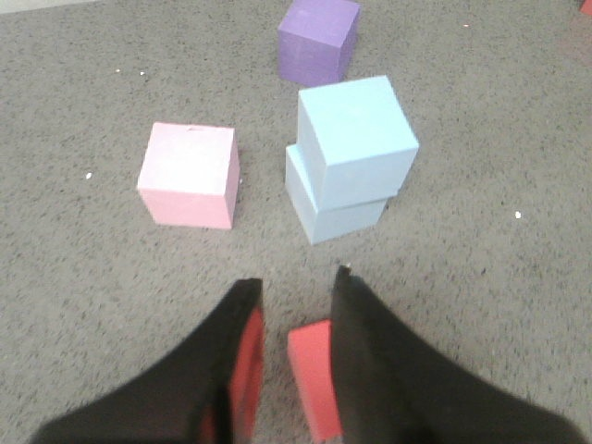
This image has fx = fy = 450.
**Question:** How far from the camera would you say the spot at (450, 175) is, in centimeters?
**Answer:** 40.3 cm.

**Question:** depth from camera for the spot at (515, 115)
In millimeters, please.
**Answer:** 438 mm.

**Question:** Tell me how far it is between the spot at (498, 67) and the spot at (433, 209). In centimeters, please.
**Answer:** 18.9 cm.

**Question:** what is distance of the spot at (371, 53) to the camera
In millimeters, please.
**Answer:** 473 mm.

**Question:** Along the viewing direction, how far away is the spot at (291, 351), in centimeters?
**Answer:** 27.4 cm.

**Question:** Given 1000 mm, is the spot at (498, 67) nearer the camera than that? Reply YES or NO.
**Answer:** YES.

